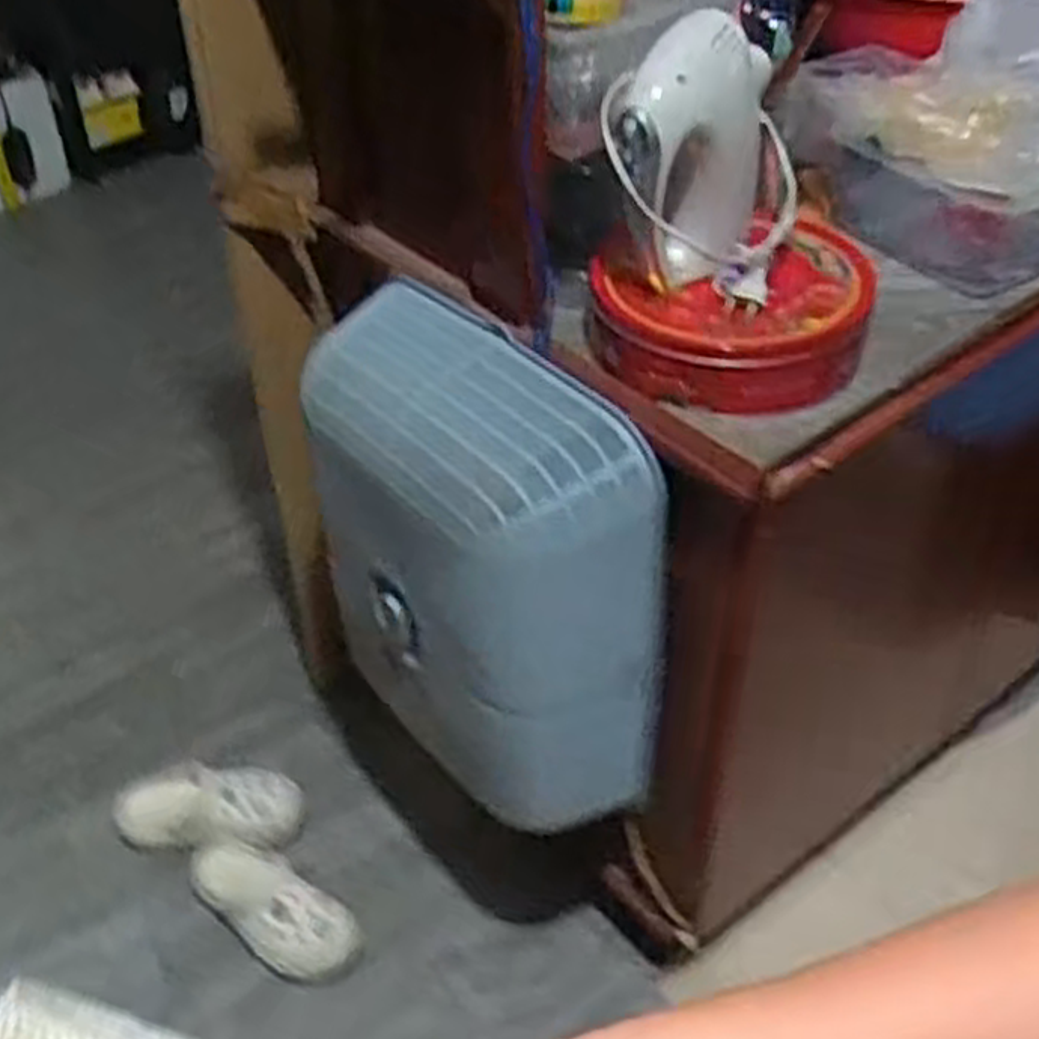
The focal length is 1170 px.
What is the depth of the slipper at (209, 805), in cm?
161.9
